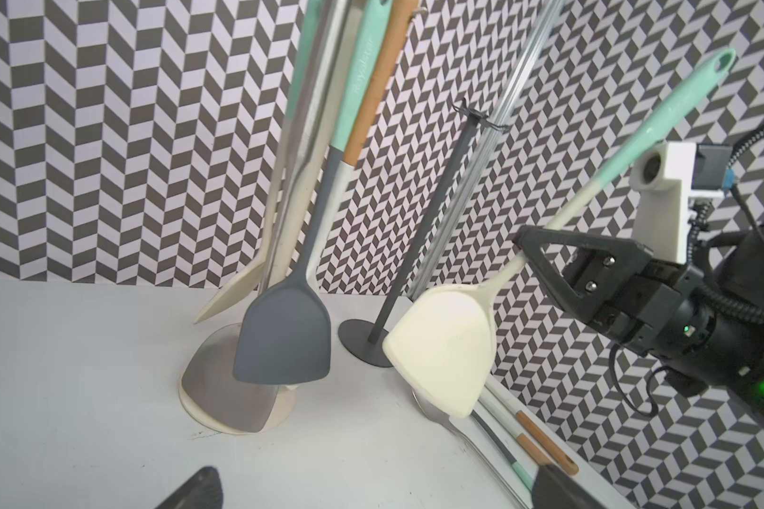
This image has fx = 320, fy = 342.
(1) gap between jaw tips and the dark grey spatula located at [283, 336]? (Unit: millimetres) No need to be exact. Just the number.
Solution: 229
(2) What's the approach distance from the fingertips to the cream utensil rack located at [200, 410]? (Unit: millimetres) No need to be exact. Just the number.
Solution: 189
(3) Which way is the cream utensil rack located at [200, 410], left or right of the gripper jaws?
Solution: left
